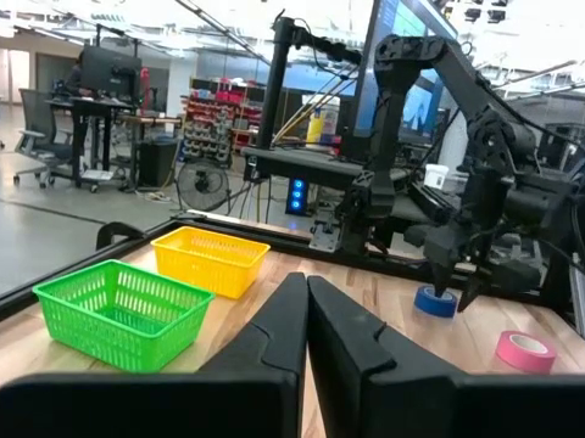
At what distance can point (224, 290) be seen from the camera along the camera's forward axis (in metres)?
0.622

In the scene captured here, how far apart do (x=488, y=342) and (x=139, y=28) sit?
16.295ft

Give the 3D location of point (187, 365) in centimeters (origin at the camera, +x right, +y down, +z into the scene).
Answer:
(-11.9, 16.5, 43.3)

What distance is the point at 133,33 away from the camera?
176.44 inches

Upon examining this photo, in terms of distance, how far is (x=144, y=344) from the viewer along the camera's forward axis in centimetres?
37.9

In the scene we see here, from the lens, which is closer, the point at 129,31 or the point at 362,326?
the point at 362,326

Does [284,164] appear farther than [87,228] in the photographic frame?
No

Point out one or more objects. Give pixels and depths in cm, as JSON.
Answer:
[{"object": "blue roll", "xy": [436, 302], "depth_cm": 68.8}]

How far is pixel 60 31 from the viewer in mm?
4427

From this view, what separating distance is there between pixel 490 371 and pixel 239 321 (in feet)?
1.142

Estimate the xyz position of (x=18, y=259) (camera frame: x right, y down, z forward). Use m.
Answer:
(-1.679, 0.250, 2.307)

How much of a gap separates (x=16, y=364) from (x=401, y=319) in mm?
530

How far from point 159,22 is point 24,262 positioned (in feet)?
10.761

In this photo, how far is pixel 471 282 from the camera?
619 mm

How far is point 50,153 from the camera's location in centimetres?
391.5

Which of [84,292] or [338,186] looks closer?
[84,292]

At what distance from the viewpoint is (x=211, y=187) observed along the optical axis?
3.834 meters

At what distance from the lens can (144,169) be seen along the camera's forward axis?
414.3 cm
